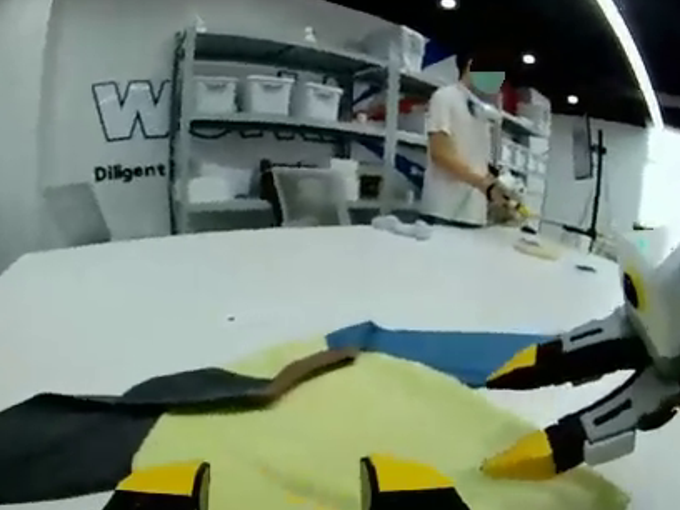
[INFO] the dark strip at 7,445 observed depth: 0.5 feet
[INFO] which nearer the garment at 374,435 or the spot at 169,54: the garment at 374,435
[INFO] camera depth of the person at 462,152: 5.0 feet
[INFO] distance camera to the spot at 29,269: 1.9 feet
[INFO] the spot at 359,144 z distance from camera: 10.3 feet
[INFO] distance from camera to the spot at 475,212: 5.2 feet
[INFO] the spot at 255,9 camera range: 7.7 feet
